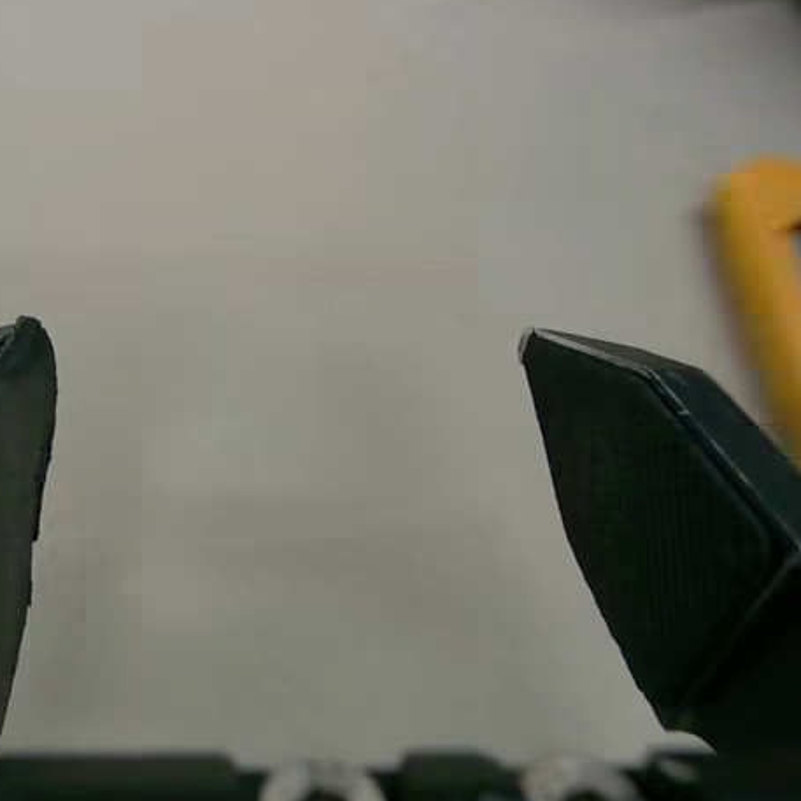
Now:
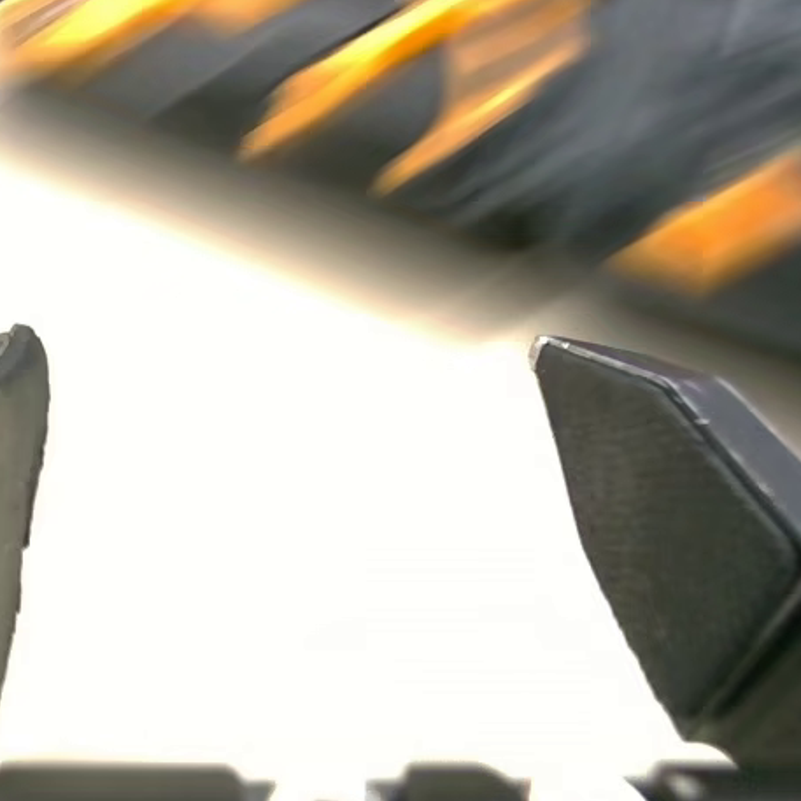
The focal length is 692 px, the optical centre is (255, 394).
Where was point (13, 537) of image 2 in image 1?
on the gripper
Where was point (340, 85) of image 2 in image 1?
out of view
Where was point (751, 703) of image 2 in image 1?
on the gripper
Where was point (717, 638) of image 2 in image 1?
on the gripper
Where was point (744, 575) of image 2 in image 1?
on the gripper
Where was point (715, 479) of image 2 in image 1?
on the gripper
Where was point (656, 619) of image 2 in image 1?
on the gripper
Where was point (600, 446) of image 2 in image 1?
on the gripper
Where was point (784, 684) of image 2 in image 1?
on the gripper
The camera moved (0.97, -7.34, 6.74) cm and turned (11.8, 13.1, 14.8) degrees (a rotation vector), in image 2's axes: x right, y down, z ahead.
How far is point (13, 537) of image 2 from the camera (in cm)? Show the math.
Same point in image 1: it moves with the camera, so can't triangulate
Depth ≈ 8.0 cm
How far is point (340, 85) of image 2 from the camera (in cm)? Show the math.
Same point in image 1: out of view, so can't triangulate
Depth ≈ 19.6 cm
